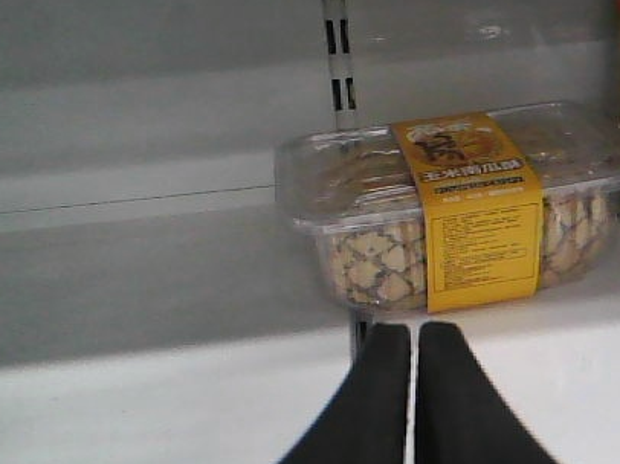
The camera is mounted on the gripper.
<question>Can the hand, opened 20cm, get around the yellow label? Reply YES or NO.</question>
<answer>YES</answer>
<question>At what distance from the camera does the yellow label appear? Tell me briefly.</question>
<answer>46.5cm, roughly.</answer>
